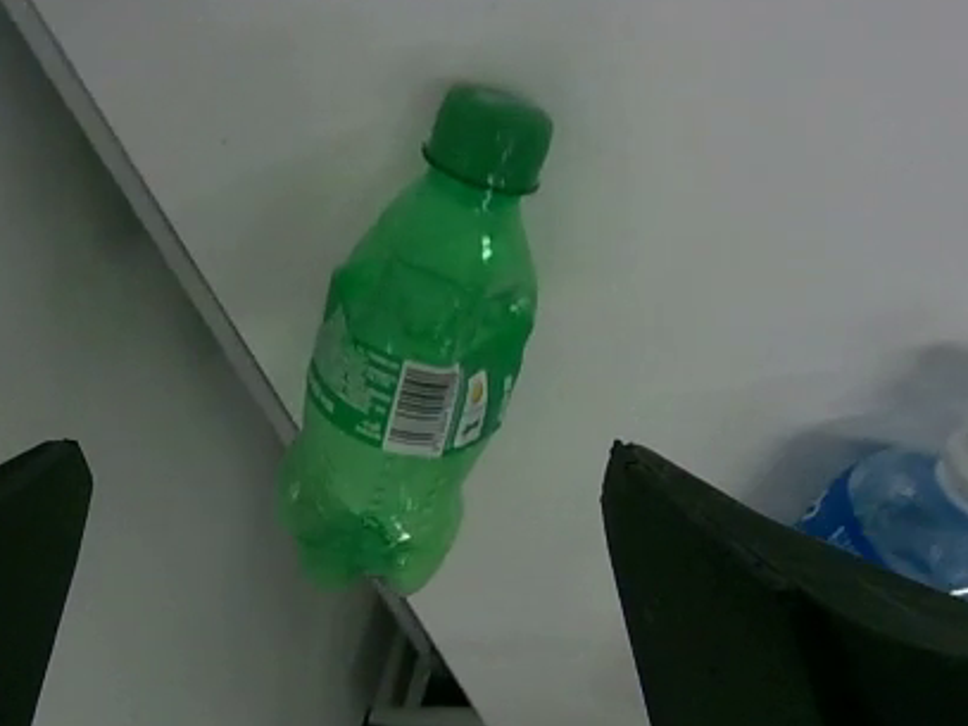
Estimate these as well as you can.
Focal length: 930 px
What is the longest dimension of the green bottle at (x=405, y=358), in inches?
It's about 5.9 inches long.
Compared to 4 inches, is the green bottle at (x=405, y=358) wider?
no
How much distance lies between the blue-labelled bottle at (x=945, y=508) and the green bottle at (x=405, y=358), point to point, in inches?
Around 6.2 inches, point to point.
